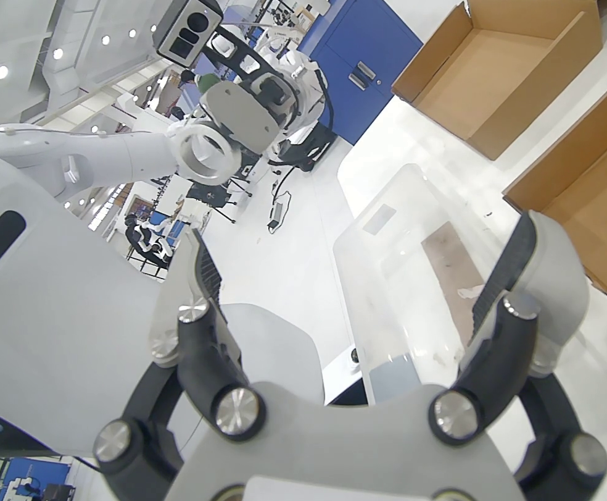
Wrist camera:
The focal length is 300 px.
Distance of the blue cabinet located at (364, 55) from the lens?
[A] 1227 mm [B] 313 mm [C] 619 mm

A

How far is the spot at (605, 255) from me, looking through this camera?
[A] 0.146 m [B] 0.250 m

B

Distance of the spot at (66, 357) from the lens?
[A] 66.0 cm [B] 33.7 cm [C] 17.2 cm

B

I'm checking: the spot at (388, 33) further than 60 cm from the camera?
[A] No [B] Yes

B

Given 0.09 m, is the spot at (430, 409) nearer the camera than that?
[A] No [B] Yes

B

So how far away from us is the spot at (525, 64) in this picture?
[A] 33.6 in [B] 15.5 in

B

